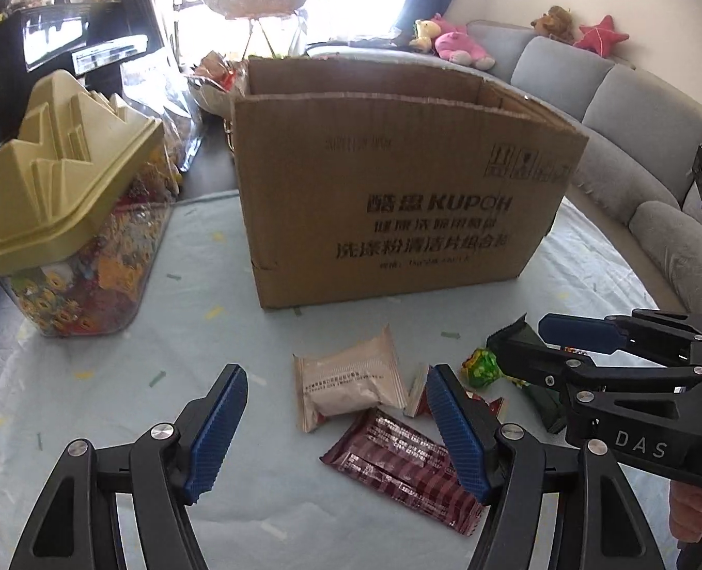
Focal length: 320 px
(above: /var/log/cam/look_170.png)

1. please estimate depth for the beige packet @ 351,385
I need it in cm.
15.7 cm
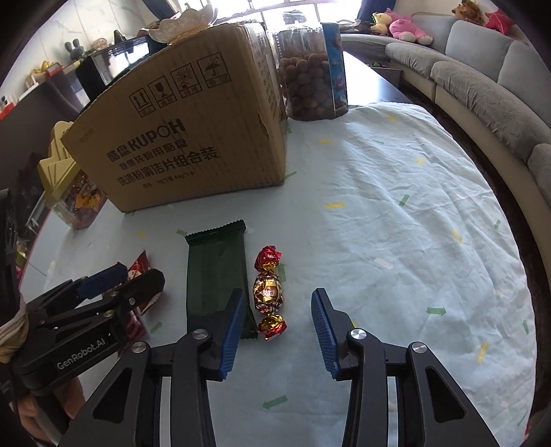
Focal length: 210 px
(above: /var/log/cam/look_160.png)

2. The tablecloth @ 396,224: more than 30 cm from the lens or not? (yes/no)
no
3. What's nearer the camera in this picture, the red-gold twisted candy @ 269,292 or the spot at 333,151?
the red-gold twisted candy @ 269,292
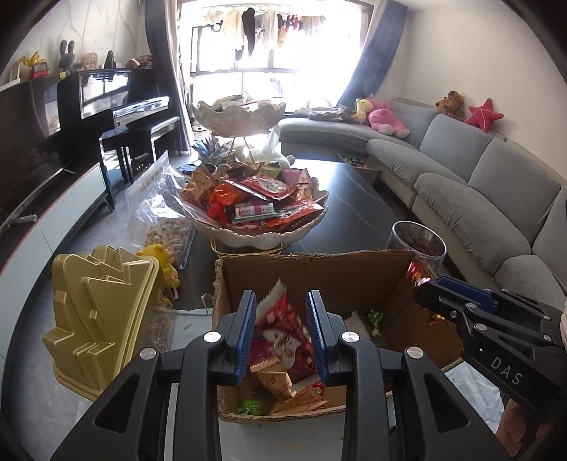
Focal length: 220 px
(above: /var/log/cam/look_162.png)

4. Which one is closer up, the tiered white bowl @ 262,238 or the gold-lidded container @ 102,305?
the gold-lidded container
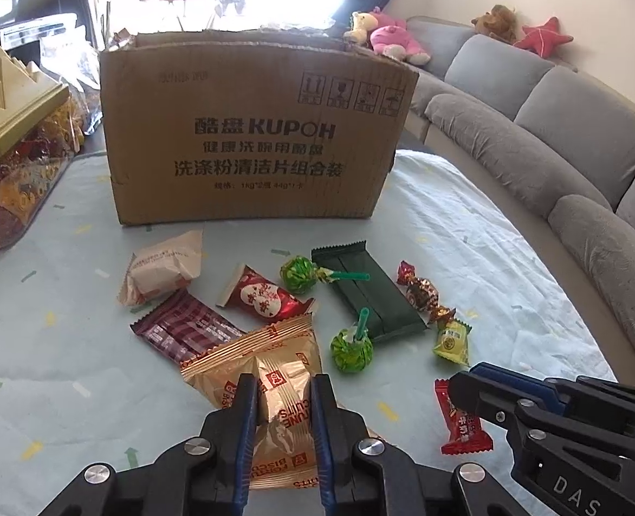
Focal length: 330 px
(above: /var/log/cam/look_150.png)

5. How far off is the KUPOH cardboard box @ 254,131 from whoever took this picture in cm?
22.4 cm
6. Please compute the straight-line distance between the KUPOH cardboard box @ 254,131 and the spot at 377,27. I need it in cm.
253.8 cm
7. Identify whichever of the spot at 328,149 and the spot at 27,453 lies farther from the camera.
the spot at 328,149
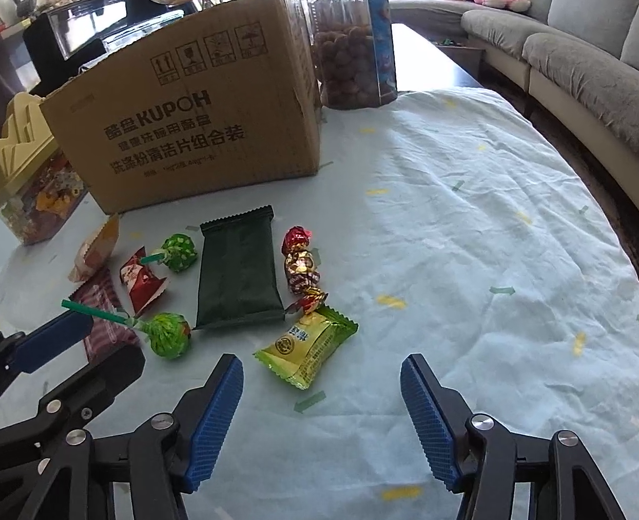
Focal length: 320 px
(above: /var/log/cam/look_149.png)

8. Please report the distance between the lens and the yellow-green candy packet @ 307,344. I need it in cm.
14.0 cm
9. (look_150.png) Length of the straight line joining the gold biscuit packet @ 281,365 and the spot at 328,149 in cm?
18.2 cm
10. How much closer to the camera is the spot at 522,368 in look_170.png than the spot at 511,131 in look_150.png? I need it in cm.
77.5 cm
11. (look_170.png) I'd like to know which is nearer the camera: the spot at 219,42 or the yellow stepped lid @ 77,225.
the yellow stepped lid @ 77,225
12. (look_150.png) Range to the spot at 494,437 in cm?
16.9 cm
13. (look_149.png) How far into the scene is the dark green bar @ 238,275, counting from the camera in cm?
18.1 cm
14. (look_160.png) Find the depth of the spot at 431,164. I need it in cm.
17.1 cm
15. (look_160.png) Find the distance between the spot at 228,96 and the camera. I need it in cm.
11.6 cm
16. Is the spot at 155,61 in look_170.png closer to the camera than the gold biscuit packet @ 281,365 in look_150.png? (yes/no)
no
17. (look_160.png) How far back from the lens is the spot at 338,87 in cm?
21.7 cm
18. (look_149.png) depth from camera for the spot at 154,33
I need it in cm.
14.7 cm
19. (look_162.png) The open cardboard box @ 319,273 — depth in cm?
22.7 cm
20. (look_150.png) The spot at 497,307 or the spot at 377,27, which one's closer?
the spot at 497,307
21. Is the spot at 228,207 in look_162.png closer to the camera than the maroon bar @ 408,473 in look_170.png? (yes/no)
no
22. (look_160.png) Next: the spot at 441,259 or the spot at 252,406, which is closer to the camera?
the spot at 252,406
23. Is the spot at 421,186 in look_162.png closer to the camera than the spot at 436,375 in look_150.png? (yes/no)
no
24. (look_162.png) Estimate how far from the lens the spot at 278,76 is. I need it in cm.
306.9 cm
